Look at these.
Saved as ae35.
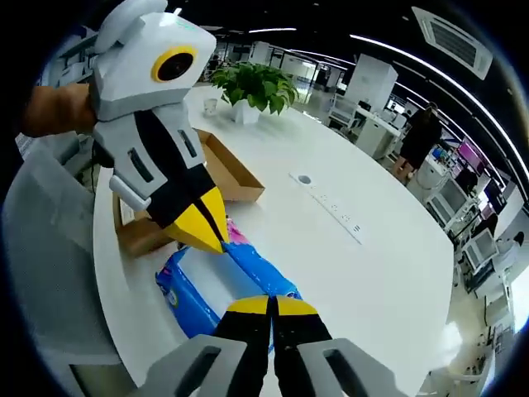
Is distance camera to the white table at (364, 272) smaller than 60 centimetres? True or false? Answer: True
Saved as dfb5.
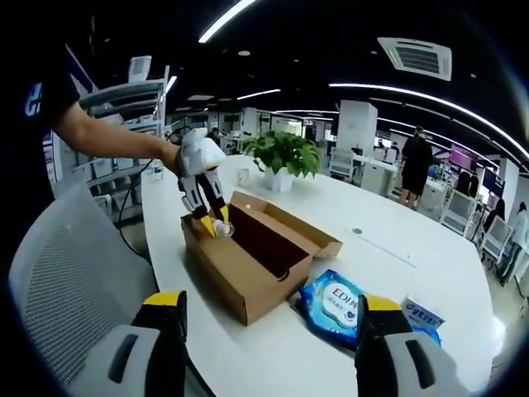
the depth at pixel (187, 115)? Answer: 531.5 centimetres
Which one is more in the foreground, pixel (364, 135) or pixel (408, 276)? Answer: Pixel (408, 276)
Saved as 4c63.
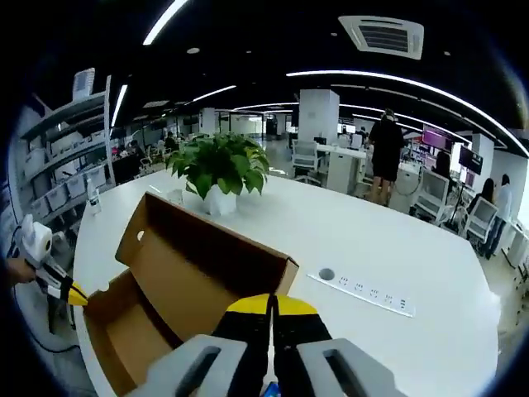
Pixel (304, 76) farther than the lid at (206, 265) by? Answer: 348.1 centimetres
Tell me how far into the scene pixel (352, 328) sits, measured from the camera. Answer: 25.7 centimetres
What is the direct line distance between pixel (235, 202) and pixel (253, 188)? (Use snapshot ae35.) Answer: 7.4 centimetres
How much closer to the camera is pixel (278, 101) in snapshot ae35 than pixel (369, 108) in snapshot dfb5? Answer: 355.7 centimetres
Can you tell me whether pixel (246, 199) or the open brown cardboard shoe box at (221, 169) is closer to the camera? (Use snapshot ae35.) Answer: Pixel (246, 199)
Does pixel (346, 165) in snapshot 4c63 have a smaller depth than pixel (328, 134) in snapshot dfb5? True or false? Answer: True
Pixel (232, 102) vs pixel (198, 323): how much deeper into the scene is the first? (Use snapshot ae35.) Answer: 44.7 centimetres
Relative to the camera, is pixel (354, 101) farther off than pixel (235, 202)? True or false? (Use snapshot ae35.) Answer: True
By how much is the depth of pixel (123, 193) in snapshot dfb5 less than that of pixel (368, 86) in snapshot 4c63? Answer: 156.2 centimetres
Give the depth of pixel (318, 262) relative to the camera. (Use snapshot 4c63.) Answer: 43.4 centimetres
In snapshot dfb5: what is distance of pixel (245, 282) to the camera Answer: 34.9 centimetres
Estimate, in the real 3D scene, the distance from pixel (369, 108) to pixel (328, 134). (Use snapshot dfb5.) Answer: 180.3 centimetres
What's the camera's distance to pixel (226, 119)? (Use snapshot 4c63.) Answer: 550.2 centimetres
